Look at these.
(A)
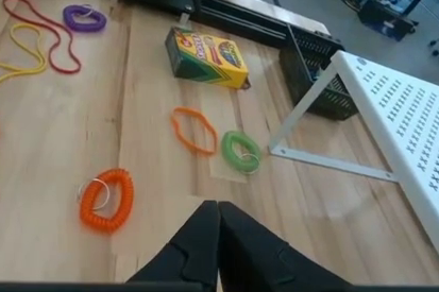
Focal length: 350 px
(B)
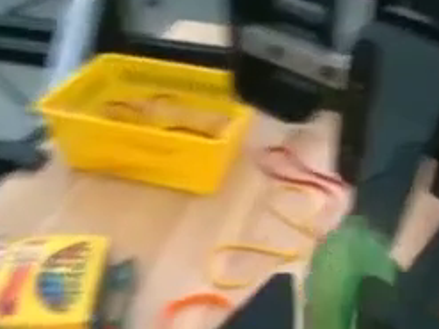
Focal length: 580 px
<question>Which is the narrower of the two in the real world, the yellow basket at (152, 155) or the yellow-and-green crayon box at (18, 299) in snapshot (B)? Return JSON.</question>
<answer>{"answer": "yellow-and-green crayon box"}</answer>
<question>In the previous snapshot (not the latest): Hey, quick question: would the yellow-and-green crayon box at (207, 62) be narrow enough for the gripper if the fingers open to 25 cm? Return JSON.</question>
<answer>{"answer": true}</answer>
